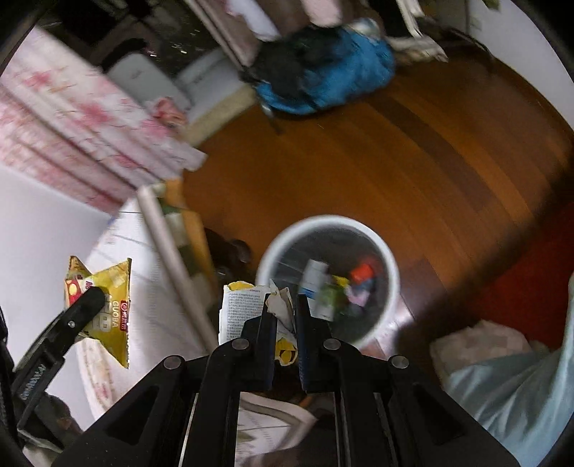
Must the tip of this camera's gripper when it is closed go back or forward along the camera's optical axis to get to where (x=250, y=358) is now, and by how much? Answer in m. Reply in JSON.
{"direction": "back", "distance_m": 0.053}

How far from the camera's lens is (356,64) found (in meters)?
0.591

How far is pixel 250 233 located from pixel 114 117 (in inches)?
31.76

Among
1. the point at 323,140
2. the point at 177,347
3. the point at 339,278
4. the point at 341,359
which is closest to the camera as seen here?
the point at 341,359

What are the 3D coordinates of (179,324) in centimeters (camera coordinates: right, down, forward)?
(-17.3, 13.0, 31.9)

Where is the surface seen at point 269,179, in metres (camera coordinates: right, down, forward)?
(-0.058, -0.252, 0.830)

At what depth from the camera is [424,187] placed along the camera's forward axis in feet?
1.939

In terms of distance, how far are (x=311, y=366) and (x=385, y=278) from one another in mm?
331

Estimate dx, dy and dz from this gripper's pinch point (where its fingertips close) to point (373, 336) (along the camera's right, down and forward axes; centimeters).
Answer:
(14.0, 10.8, 18.4)

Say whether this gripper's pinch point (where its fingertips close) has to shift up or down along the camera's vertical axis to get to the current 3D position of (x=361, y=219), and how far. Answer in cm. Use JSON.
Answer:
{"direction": "up", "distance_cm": 11.6}

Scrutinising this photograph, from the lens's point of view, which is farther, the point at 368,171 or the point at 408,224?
the point at 368,171

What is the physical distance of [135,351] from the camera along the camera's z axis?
0.953ft

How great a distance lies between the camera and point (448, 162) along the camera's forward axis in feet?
1.865

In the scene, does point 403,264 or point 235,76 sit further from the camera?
point 235,76

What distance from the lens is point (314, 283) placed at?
44.8 cm

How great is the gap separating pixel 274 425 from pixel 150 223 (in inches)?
17.35

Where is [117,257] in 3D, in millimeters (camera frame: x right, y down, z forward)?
(-361, 27, 379)

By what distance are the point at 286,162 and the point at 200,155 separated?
0.504 meters

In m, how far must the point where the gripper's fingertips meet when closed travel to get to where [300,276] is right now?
0.378

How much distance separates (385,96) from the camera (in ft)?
2.386

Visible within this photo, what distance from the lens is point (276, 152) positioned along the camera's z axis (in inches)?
33.73

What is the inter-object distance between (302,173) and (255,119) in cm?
47.1

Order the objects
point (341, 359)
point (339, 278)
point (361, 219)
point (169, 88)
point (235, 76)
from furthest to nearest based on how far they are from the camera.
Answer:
1. point (235, 76)
2. point (169, 88)
3. point (361, 219)
4. point (339, 278)
5. point (341, 359)

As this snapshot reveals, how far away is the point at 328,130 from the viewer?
0.788 m

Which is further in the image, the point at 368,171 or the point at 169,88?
the point at 169,88

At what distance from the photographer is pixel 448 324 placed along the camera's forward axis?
1.530 feet

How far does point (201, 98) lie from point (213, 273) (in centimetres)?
151.4
